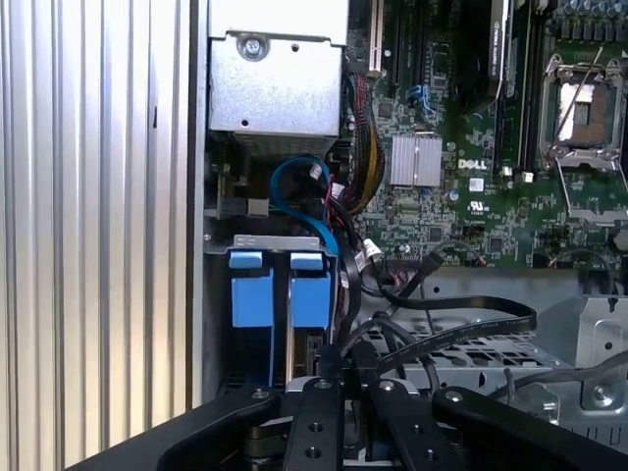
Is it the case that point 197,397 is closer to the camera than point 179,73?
yes
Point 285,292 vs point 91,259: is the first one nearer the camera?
yes
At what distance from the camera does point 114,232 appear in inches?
13.5
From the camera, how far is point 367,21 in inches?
12.6
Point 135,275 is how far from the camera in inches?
13.7
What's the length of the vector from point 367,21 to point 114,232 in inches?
11.2
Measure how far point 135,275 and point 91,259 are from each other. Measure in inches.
1.6
